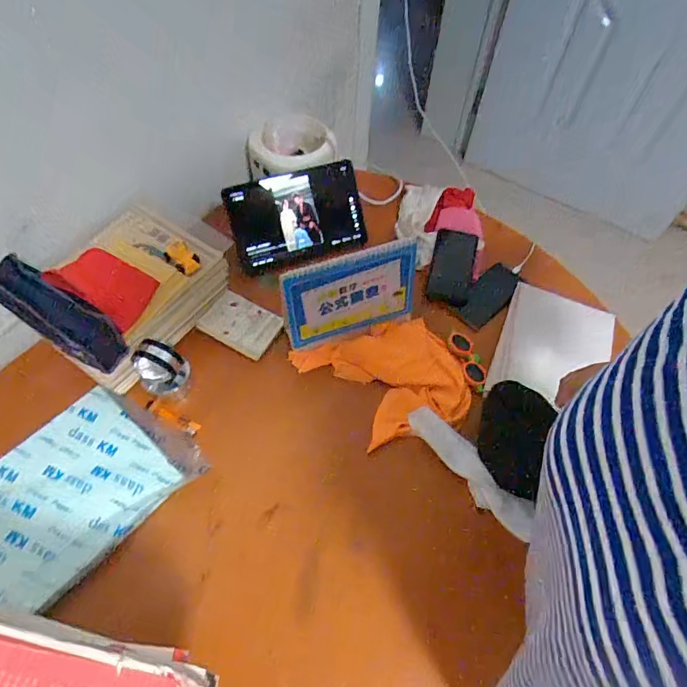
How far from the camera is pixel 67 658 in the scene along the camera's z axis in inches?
13.05

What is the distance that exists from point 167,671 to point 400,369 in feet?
1.618

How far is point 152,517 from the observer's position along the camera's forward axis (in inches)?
23.55

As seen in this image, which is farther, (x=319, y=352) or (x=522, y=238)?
(x=522, y=238)

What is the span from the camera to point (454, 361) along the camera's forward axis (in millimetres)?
741

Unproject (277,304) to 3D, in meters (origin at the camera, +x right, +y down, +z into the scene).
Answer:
(-0.117, -0.069, 0.803)

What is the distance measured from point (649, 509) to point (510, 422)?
45.0 cm

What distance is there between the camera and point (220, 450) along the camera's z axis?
25.83 inches

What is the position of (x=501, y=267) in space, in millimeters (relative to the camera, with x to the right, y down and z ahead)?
(299, -144, 867)

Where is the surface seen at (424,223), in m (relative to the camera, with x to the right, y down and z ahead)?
(0.156, -0.231, 0.880)

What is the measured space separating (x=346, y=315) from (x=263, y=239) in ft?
0.734

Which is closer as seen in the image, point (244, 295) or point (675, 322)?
point (675, 322)

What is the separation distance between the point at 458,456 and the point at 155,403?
463mm

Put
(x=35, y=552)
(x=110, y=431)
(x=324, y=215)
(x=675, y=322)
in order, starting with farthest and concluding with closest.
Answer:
(x=324, y=215) → (x=110, y=431) → (x=35, y=552) → (x=675, y=322)

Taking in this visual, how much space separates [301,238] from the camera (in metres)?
0.832

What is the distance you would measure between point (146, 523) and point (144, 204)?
492 mm

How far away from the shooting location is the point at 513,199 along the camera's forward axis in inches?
34.45

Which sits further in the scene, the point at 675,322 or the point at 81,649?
the point at 81,649

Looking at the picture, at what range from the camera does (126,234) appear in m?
0.707

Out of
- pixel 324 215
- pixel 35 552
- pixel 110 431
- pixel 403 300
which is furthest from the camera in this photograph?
pixel 324 215

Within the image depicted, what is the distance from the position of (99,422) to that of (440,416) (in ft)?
1.622

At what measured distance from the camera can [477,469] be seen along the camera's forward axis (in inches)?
25.19

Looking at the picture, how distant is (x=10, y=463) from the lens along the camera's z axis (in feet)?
2.045
